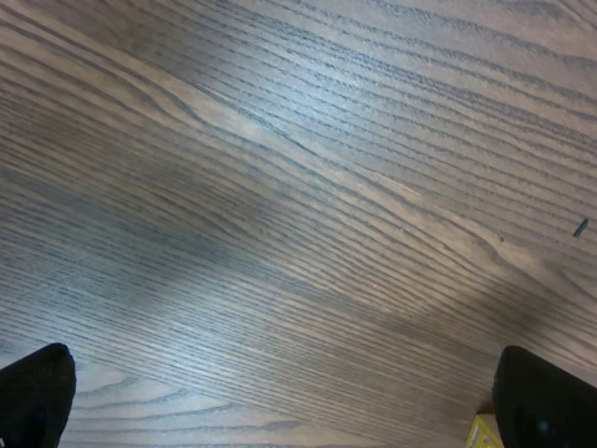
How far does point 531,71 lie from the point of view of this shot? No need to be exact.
about 228 mm
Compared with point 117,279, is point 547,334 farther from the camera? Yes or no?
yes
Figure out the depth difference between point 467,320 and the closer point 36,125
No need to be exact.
about 90 mm
